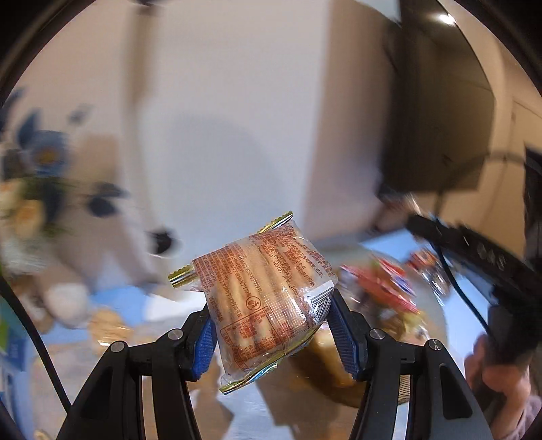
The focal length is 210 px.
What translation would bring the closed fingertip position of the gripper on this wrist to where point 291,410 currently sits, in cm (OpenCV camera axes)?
(2.3, 17.4, 5.5)

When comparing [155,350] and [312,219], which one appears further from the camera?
[312,219]

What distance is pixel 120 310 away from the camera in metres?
0.260

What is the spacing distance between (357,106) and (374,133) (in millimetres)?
76

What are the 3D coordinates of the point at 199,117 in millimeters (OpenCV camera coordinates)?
(-92, -152, 219)

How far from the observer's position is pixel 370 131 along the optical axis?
33.2 centimetres

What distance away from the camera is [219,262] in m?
0.111

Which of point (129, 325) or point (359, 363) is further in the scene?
point (129, 325)

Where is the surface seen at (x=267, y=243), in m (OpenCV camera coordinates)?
(-0.002, 0.004, 0.120)

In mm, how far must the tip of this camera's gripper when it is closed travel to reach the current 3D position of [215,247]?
258

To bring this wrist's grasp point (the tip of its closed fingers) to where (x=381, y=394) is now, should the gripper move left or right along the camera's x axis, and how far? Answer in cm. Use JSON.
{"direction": "right", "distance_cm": 3.4}

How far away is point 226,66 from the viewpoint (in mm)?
186

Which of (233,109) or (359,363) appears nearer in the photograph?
(359,363)

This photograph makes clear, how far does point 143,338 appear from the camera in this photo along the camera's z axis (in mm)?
217

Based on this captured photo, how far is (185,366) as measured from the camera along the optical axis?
61mm

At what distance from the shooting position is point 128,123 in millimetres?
180

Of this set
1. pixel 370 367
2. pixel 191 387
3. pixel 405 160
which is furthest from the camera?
pixel 405 160

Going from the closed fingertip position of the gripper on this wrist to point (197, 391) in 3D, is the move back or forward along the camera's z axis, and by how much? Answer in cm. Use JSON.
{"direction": "forward", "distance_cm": 5.5}

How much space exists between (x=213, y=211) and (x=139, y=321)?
0.208m

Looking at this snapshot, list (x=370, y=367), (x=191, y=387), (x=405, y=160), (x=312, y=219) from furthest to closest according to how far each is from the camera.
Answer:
(x=312, y=219)
(x=405, y=160)
(x=191, y=387)
(x=370, y=367)

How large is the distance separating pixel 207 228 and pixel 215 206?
44 millimetres

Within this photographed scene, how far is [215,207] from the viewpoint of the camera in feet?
1.039

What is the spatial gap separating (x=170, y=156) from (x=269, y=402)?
1.101 feet

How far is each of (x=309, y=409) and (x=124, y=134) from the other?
40.9cm

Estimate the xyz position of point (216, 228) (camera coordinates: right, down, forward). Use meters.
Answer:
(-0.093, -0.015, 0.343)

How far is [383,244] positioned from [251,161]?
0.372 metres

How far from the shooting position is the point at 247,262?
0.110m
